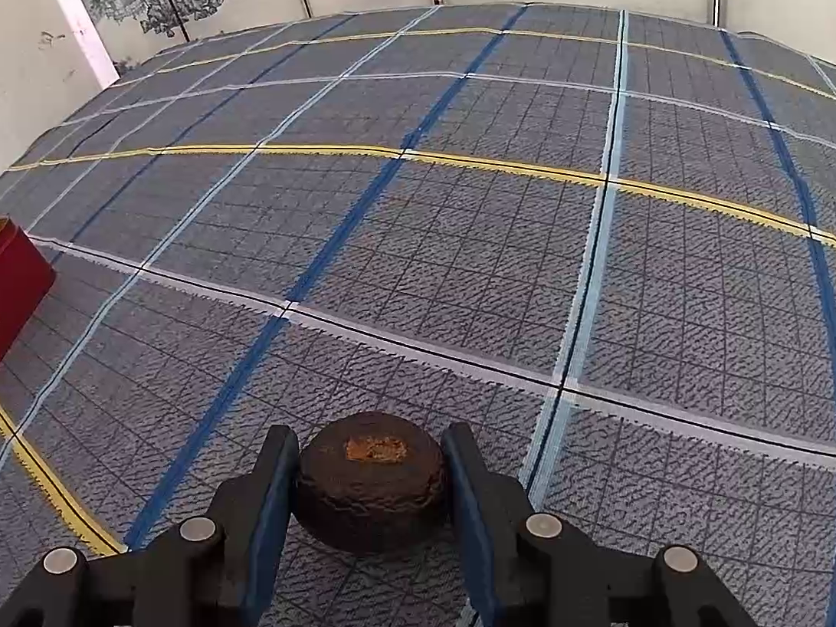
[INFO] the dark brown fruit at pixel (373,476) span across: 0.035 m
